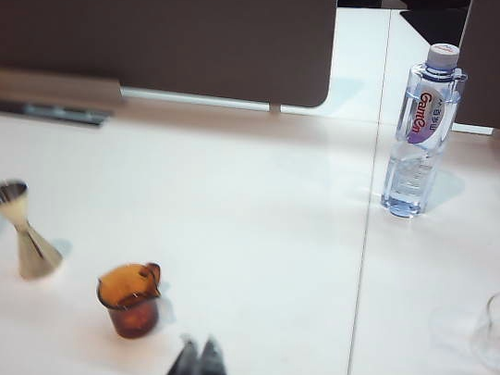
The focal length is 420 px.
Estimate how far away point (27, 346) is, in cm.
45.6
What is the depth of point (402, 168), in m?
0.556
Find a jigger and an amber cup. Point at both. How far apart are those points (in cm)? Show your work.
Jigger: pixel (39, 259), depth ≈ 52.2 cm
Amber cup: pixel (128, 290), depth ≈ 46.1 cm
Difference in the image plane ≈ 12.8 cm
Depth difference = 52.2 − 46.1 = 6.1 cm
Straight-line distance = √(difference in the image plane² + depth difference²) = √(12.8² + 6.1²) = 14.2 cm
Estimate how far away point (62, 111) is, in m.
0.882
